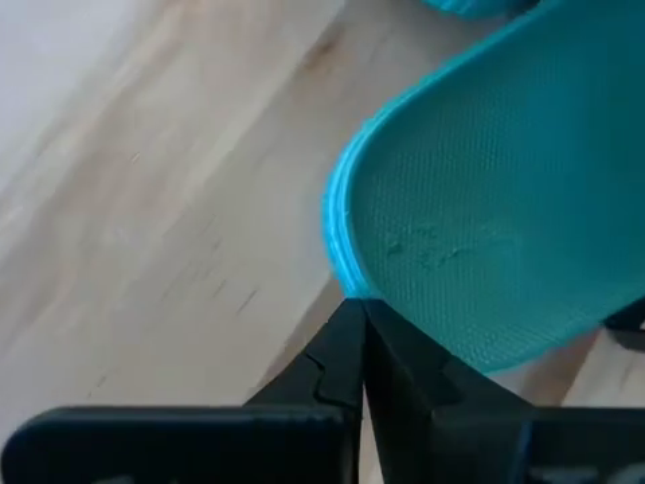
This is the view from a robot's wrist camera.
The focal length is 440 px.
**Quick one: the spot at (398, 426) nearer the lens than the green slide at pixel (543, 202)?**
yes

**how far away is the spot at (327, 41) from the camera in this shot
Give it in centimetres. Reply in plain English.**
From where the picture was taken, the spot at (327, 41) is about 13 cm away.

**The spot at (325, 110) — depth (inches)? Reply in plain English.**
Measured from the camera, the spot at (325, 110) is 5 in away.

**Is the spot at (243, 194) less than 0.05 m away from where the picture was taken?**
no

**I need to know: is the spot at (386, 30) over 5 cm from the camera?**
yes

